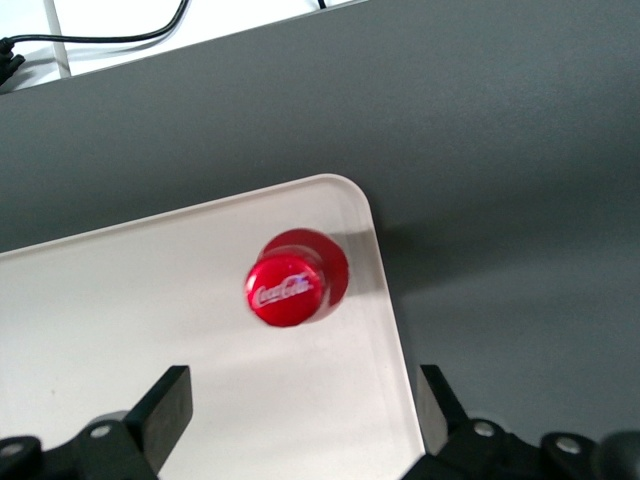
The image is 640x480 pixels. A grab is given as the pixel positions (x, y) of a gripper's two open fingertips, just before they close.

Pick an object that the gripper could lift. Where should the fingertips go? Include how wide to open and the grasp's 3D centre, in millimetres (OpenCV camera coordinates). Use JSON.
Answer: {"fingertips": [[265, 233], [341, 322]], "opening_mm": 67, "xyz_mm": [-12, 22, 222]}

